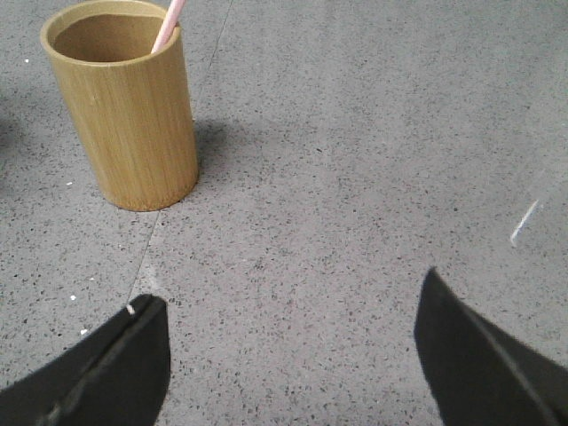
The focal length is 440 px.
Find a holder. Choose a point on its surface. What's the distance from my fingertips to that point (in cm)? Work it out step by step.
Where the fingertips would meet: pixel (292, 322), depth ≈ 11.7 cm
Holder: pixel (125, 106), depth ≈ 27.1 cm
Ahead = object depth - fingertip depth = 27.1 - 11.7 = 15.4 cm
Right of the fingertips ≈ -9.9 cm
Down from the fingertips ≈ -9.1 cm
Straight-line distance = √(ahead² + right² + down²) = √(15.4² + (-9.9)² + (-9.1)²) = 20.4 cm
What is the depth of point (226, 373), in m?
0.268
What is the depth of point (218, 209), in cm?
35.0
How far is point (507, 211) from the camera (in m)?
0.363
